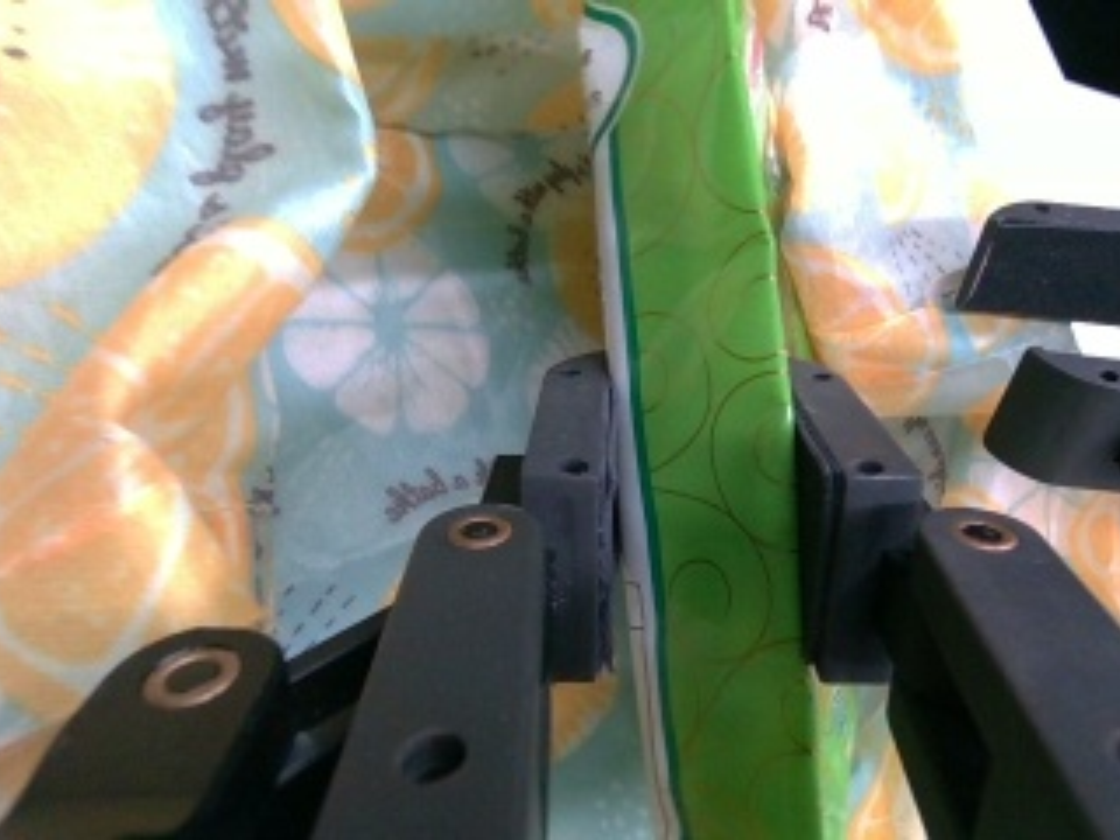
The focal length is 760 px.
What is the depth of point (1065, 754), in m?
0.049
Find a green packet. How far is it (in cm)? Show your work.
Position in the image: (747, 726)
Opposite edges: (622, 433), (788, 408)
Span in the image = √((788 − 622)² + (433 − 408)²) = 168 px
Real span ≈ 2.0 cm
Distance = focal length × real span / span in the image = 760 × 2.0 / 168 = 9.0 cm
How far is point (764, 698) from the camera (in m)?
0.088
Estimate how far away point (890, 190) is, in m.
0.167
